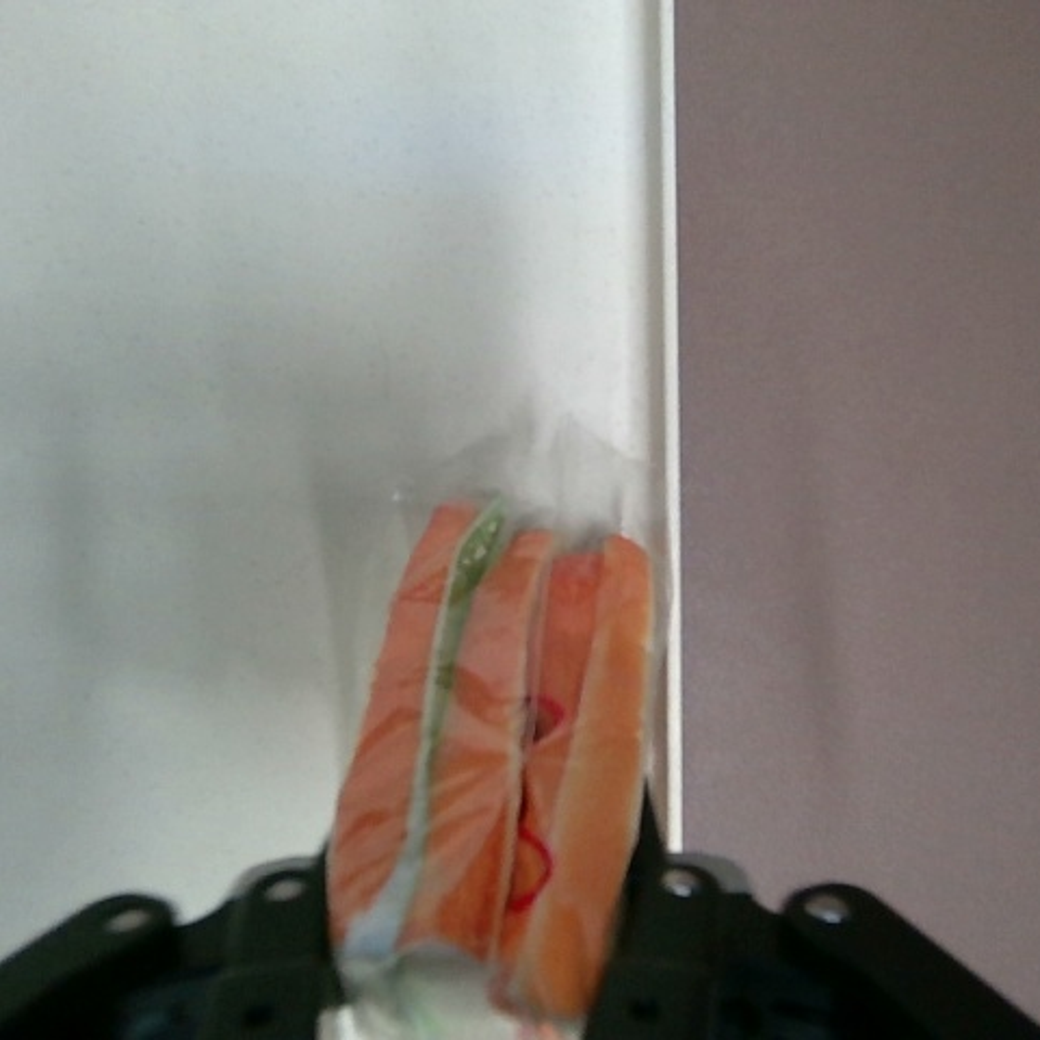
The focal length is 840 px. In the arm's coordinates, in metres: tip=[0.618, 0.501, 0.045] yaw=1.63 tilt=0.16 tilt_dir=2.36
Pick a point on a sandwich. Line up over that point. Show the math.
Sandwich: pixel (499, 759)
Where the gripper would land: (509, 807)
Offset right in the image ≈ -0.003 m
Offset up in the image ≈ 0.018 m
Image right, in the arm's axes = (cos(yaw), sin(yaw)) = (cos(1.63), sin(1.63)) = (-0.059, 0.998)
Image up, in the arm's axes = (-sin(yaw), cos(yaw)) = (-0.998, -0.059)
Move = offset right × image right + offset up × image up = -0.003 × (-0.059, 0.998) + 0.018 × (-0.998, -0.059) = (-0.018, -0.004) m
New position = tip + move = (0.618, 0.501) + (-0.018, -0.004) = (0.600, 0.497) m
Length of the move = √((-0.018)² + (-0.004)²) = 0.018 m
Lined up already (within 0.02 m)? 0.018 < 0.02, so yes
